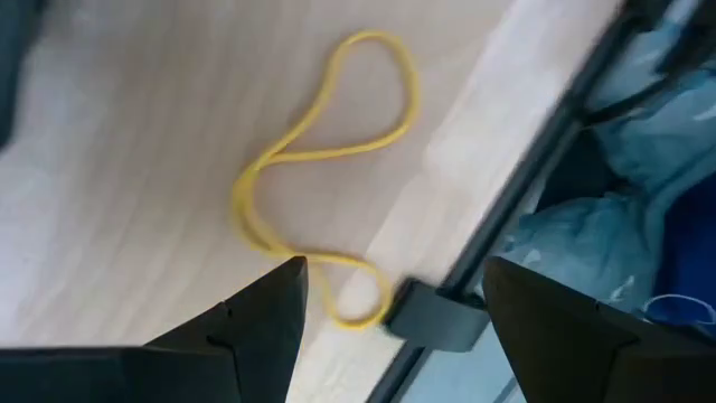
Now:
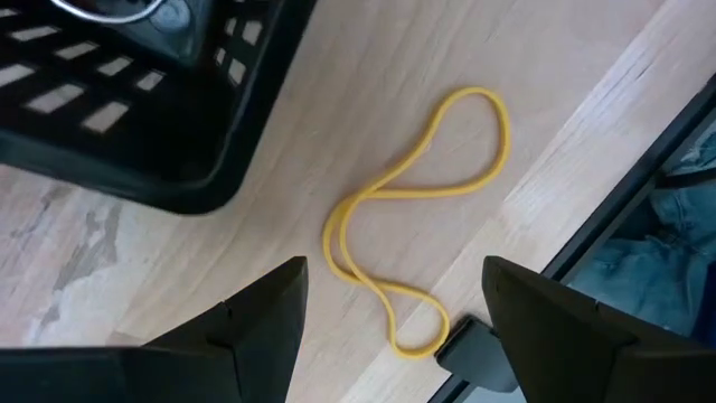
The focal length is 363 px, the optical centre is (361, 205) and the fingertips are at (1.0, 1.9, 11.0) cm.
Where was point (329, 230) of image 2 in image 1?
[235, 202]
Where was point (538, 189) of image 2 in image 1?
[460, 138]
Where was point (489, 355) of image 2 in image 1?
[439, 316]
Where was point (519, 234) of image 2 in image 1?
[449, 187]
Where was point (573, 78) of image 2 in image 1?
[474, 18]
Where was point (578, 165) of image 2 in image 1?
[498, 109]
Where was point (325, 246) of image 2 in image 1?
[235, 221]
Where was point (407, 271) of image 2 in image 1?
[335, 237]
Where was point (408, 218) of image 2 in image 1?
[323, 181]
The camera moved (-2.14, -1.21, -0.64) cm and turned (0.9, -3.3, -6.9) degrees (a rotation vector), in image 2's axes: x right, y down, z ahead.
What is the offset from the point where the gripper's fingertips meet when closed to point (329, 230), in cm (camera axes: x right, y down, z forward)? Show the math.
In image 1: (235, 202)
Lens distortion: small
With the camera's turn undone = (235, 202) rotated by (-0.9, 3.3, 6.9) degrees = (259, 194)
Parallax in x = 259 - 329 = -70 px
Pixels from centre = 259 - 361 = -102 px
Depth = (focal length * move right - pixels from centre * move ahead) / parallax = (363 * (-2.14) - (-102) * (-0.64)) / (-70) = (-776.82 - 65.28) / (-70) = -842.1 / (-70) = 12.0 cm
Right of the camera = (x - centre x) * depth / focal length = (329 - 361) * 12.0 / 363 = -1.1 cm
Down from the camera = (y - centre y) * depth / focal length = (230 - 205) * 12.0 / 363 = 0.8 cm
From the fingertips = (right, down, depth) - fingertips = (-1.1, 0.8, 12.0) - (1.0, 1.9, 11.0) = (-2.1, -1.1, 1.0) cm
Would the fingertips close on that exact spot? maybe
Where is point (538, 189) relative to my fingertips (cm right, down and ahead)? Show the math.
In image 1: (460, 138)
Lens distortion: small
With the camera's turn undone = (460, 138) rotated by (-0.9, 3.3, 6.9) degrees = (490, 157)
Parallax in x = 490 - 538 = -48 px
Pixels from centre = 490 - 361 = 129 px
Depth = (focal length * move right - pixels from centre * move ahead) / parallax = (363 * (-2.14) - 129 * (-0.64)) / (-48) = (-776.82 - (-82.56)) / (-48) = -694.26 / (-48) = 14.5 cm
Right of the camera = (x - centre x) * depth / focal length = (538 - 361) * 14.5 / 363 = 7.1 cm
Down from the camera = (y - centre y) * depth / focal length = (189 - 205) * 14.5 / 363 = -0.6 cm
From the fingertips = (right, down, depth) - fingertips = (7.1, -0.6, 14.5) - (1.0, 1.9, 11.0) = (6.1, -2.5, 3.5) cm
Would the fingertips close on that exact spot? no
